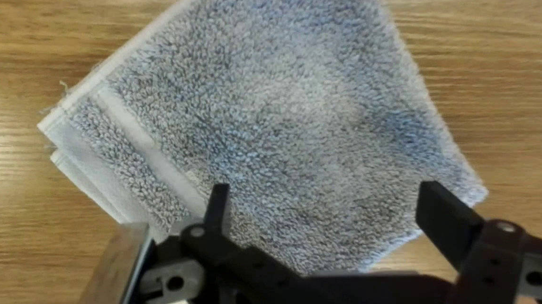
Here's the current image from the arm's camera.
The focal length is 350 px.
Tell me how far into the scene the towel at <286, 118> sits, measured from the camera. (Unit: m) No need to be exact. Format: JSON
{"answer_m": 0.18}
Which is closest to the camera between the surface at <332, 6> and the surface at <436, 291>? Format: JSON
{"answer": "surface at <436, 291>"}
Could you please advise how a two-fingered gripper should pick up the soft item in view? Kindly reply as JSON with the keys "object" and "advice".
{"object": "towel", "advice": "Pinch a bit of the fabric between the fingers, close them firmly, and lift slowly so that it doesn't slip out."}
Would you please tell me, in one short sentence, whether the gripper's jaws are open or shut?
The gripper's jaws are open.
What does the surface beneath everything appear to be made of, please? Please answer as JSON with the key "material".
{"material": "wood or a wood-look material"}
